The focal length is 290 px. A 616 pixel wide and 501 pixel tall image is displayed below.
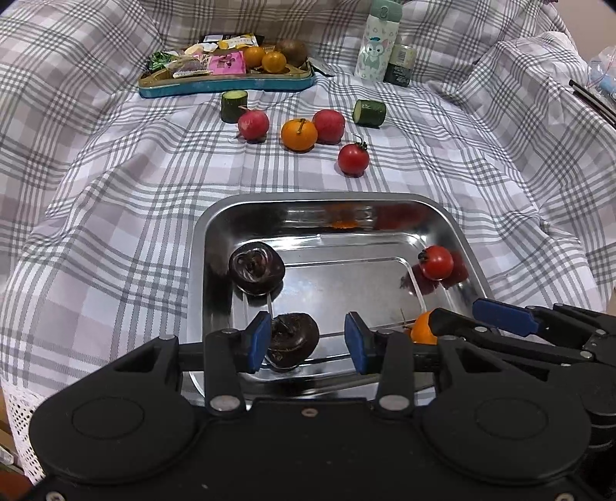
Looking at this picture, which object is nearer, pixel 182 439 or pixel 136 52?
pixel 182 439

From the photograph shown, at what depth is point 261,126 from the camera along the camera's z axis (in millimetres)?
305

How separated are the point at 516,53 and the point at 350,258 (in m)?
0.53

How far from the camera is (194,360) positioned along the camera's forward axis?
8.8 centimetres

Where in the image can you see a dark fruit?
(293, 339)

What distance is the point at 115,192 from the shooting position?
8.88 inches

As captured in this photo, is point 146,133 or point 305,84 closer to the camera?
point 146,133

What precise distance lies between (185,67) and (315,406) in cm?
46.9

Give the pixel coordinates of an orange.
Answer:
(423, 332)

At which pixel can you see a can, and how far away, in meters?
(400, 64), 0.480 meters

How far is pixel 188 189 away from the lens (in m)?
0.26

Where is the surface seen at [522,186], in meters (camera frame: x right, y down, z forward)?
(0.348, -0.106, 0.370)

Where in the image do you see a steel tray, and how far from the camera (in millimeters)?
[200, 246], 217 millimeters

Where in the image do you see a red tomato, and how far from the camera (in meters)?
(436, 262), 0.251 meters

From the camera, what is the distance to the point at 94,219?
0.18 metres

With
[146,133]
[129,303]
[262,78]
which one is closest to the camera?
[129,303]

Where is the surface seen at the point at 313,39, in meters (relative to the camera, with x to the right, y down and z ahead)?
(0.006, -0.457, 0.501)

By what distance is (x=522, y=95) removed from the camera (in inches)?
13.97

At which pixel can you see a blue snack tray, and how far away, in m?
(227,82), 0.381 m

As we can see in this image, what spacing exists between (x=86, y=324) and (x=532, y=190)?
566 millimetres

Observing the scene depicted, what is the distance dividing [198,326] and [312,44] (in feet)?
1.99

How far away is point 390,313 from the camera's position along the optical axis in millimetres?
244

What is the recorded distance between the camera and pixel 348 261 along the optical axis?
268 millimetres
